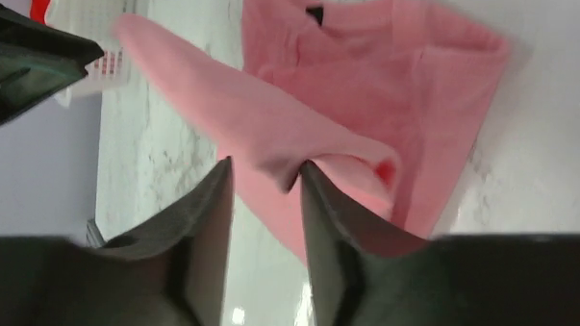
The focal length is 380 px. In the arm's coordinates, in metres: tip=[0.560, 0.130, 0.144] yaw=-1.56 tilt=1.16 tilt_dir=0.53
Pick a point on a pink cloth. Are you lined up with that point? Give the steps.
Pink cloth: at (376, 92)
Where the gripper would land if lowered vertically: (266, 169)
Error right in the picture: about -0.032 m (as if seen from straight overhead; perspective puts the point's pixel right of the landing spot)
Error up in the picture: about 0.042 m
Picture right, in the arm's axes = (cos(yaw), sin(yaw)) = (cos(-1.56), sin(-1.56)) = (0.011, -1.000)
Picture up, in the arm's axes = (-sin(yaw), cos(yaw)) = (1.000, 0.011)
Move = error right * picture right + error up * picture up = -0.032 * (0.011, -1.000) + 0.042 * (1.000, 0.011) = (0.042, 0.032) m
Target = tip + move = (0.560, 0.130) + (0.042, 0.032) = (0.602, 0.162) m
Distance to move = sqrt(0.042^2 + 0.032^2) = 0.053 m
Lined up (within 0.02 m)? 0.053 >= 0.02, so no
